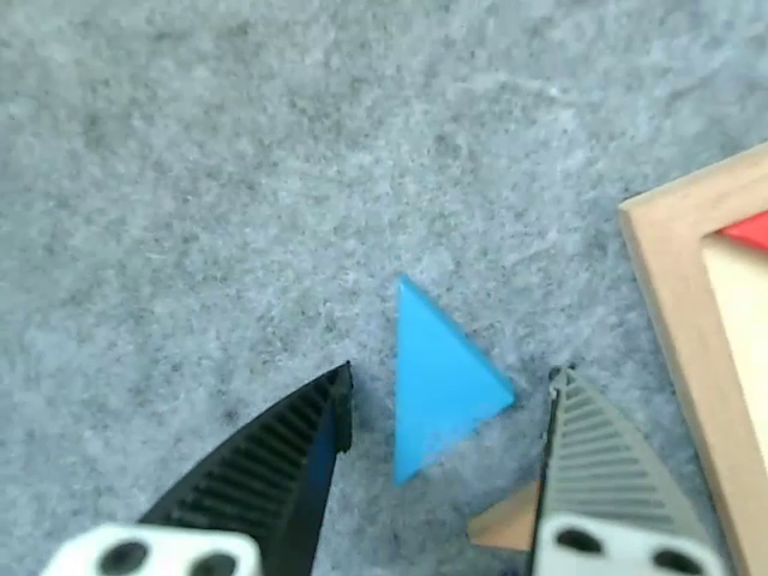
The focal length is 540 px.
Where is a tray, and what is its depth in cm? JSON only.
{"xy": [672, 312], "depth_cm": 10.3}
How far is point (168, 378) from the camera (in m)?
0.12
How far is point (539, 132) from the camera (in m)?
0.10
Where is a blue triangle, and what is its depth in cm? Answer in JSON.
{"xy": [438, 384], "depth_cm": 11.1}
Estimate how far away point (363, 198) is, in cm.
10.9
